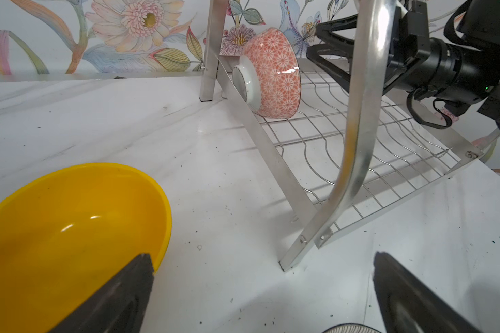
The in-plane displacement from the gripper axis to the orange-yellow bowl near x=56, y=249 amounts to 16 centimeters to the left and 6 centimeters down.
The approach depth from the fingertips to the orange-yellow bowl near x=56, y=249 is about 6 centimeters.
